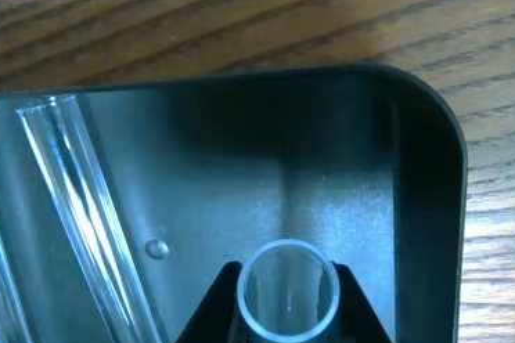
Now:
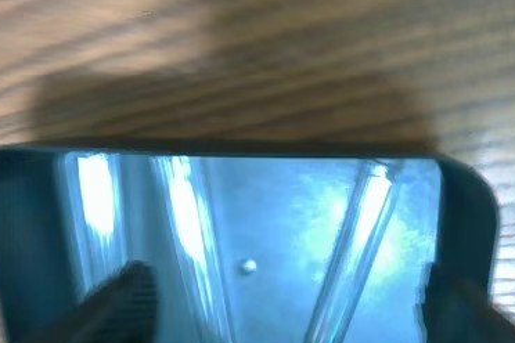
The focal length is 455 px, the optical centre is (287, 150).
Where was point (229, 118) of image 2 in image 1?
[104, 55]
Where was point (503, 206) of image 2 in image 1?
[478, 143]
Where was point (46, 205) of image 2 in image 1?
out of view
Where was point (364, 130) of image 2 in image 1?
[285, 55]
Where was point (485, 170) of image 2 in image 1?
[450, 96]
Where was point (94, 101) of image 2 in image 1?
out of view
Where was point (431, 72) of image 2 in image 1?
out of view
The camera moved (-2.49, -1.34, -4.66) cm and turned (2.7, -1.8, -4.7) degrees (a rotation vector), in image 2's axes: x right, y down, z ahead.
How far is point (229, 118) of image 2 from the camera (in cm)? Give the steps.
Match in image 1: (104, 55)
Lens distortion: small
Corrected for the turn = (104, 55) rotated by (-2.7, 1.8, 4.7) degrees = (129, 64)
Disparity in x = 129 − 229 = -100 px
Pixels from centre = 129 − 287 = -158 px
Depth = (focal length × move right − pixels from centre × move ahead) / disparity = (455 × (-2.49) − (-158) × (-4.66)) / (-100) = (-1132.95 − 736.28) / (-100) = -1869.23 / (-100) = 18.7 cm
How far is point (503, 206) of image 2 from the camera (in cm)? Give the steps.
Match in image 1: (478, 143)
Lens distortion: small
Corrected for the turn = (478, 143) rotated by (-2.7, 1.8, 4.7) degrees = (494, 181)
Disparity in y = 181 − 206 = -25 px
Pixels from centre = 181 − 150 = 31 px
Depth = (focal length × move down − pixels from centre × move ahead) / disparity = (455 × (-1.34) − 31 × (-4.66)) / (-25) = (-609.7 − (-144.46)) / (-25) = -465.24 / (-25) = 18.6 cm
